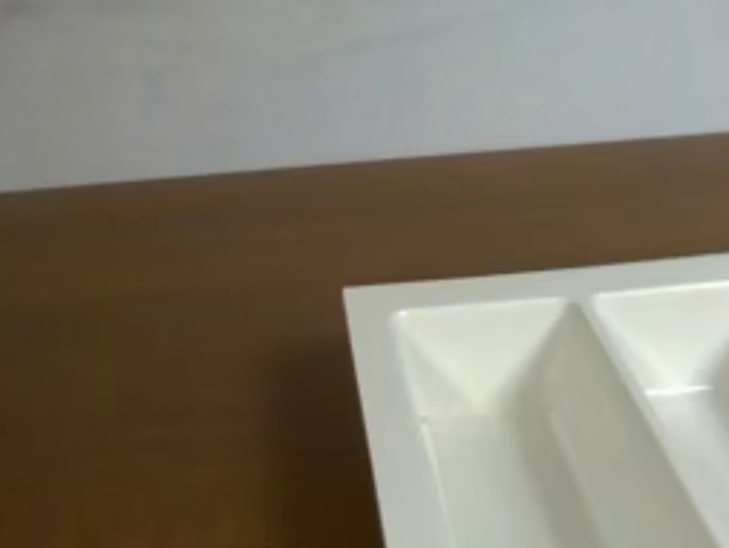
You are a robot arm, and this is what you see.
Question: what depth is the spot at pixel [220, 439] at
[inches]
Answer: 14.9 in, roughly.

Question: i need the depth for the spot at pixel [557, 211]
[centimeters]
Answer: Somewhere near 54.5 cm.

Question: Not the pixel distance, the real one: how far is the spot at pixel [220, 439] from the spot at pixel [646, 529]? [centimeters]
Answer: Estimated: 16.7 cm.

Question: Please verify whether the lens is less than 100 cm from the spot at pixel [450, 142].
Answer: yes

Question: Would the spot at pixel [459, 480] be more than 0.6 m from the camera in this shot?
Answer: no

